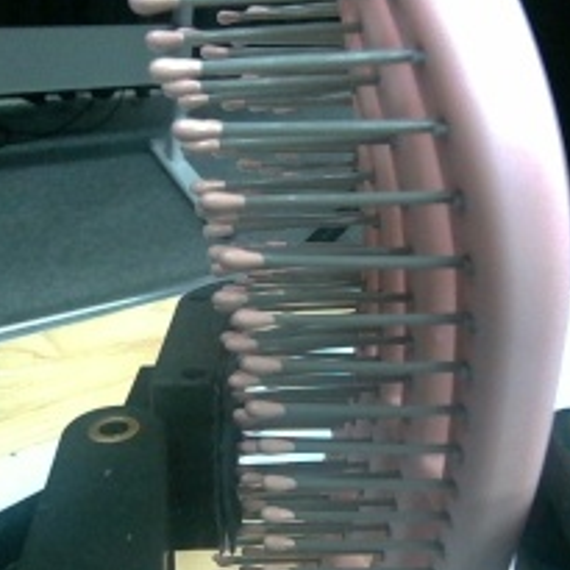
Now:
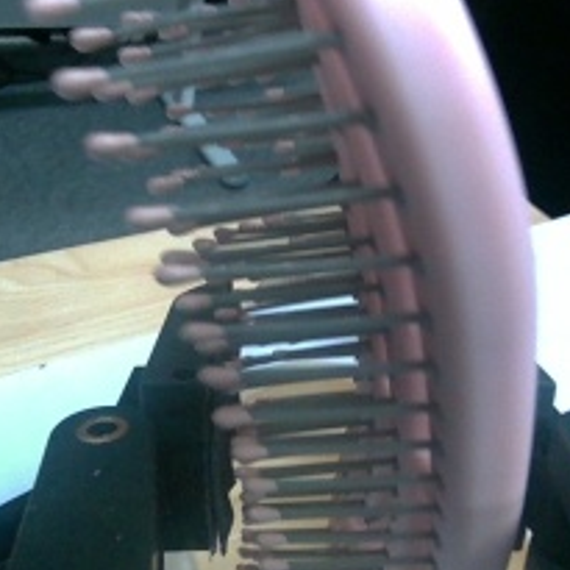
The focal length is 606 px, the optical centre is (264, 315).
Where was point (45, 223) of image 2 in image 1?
[41, 280]
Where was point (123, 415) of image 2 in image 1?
on the gripper
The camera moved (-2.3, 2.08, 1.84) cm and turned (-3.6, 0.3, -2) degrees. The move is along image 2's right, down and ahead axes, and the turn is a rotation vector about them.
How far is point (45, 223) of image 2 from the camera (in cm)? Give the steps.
Same point in image 1: (41, 280)
Lens distortion: small
Corrected for the turn = (41, 280) rotated by (3.6, -0.3, 2) degrees = (38, 234)
Parallax in y = 234 - 223 = 11 px
Pixels from centre = 234 - 315 = -81 px
Depth = (focal length * move down - pixels from centre * move ahead) / parallax = (606 * 2.08 - (-81) * 1.84) / 11 = (1260.48 - (-149.04)) / 11 = 1409.52 / 11 = 128.1 cm
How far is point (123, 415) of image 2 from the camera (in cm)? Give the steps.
Same point in image 1: it moves with the camera, so can't triangulate
Depth by eye: about 7.7 cm
